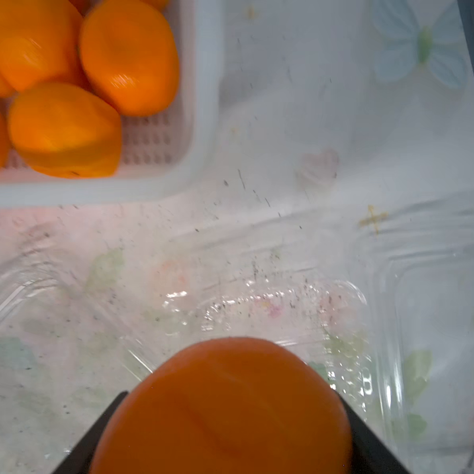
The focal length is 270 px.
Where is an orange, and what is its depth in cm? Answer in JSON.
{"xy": [188, 424], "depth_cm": 6.3}
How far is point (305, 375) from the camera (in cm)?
7.4
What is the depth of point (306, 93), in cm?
25.0
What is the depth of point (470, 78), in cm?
24.6
